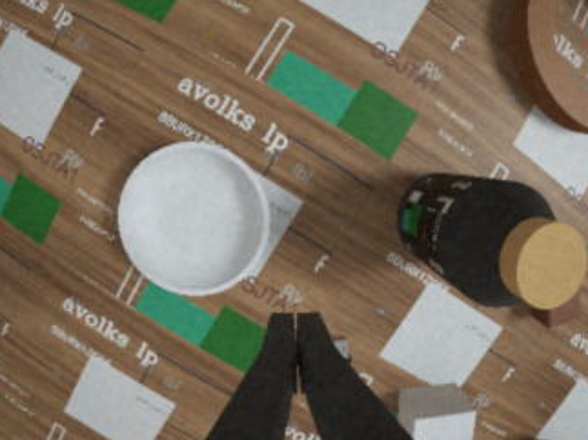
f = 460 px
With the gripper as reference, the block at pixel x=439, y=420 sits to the right.
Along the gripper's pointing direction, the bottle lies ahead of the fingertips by 0.018 m.
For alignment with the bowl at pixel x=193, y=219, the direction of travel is left.
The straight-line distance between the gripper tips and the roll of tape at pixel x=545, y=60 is 0.205 m.
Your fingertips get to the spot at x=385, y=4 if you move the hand 0.055 m right, 0.143 m up and 0.117 m forward.
